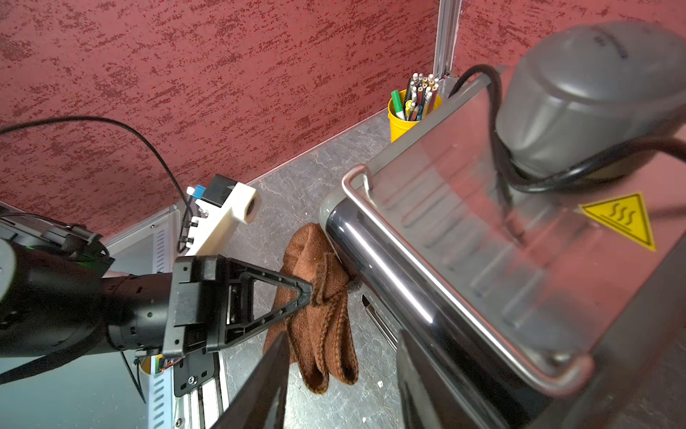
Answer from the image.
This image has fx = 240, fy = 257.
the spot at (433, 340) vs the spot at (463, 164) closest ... the spot at (433, 340)
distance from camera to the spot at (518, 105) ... 6 inches
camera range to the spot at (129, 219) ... 23 inches
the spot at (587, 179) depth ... 5 inches
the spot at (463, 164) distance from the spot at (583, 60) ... 3 inches
